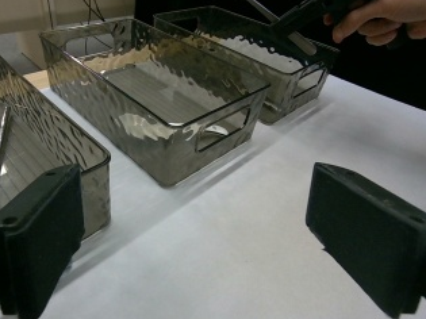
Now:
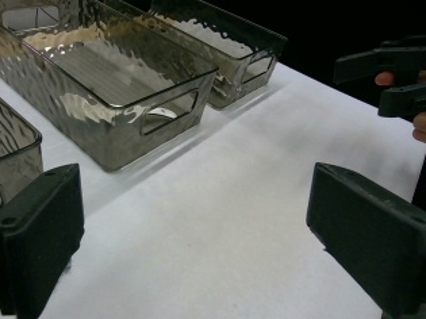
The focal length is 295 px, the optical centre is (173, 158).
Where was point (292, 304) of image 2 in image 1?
out of view
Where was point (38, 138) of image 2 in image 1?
[107, 157]
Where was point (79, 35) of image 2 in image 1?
[131, 58]
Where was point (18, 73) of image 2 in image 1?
[81, 96]
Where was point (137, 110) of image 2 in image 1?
[194, 128]
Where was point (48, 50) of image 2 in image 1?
[103, 73]
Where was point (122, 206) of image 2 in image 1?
[179, 220]
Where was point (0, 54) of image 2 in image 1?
[65, 79]
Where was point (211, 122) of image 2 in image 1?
[262, 137]
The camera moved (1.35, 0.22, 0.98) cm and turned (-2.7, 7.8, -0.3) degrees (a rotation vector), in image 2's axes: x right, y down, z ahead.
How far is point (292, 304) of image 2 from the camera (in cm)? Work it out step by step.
In image 1: out of view, so can't triangulate
Estimated depth ~ 22.1 cm
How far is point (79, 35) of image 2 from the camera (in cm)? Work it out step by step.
In image 1: (131, 58)
Lens distortion: small
Corrected for the turn = (131, 58) rotated by (2.7, -7.8, 0.3) degrees = (88, 39)
Disparity in x = 88 - 79 = 9 px, too small to triangulate
Estimated depth ~ 46.3 cm
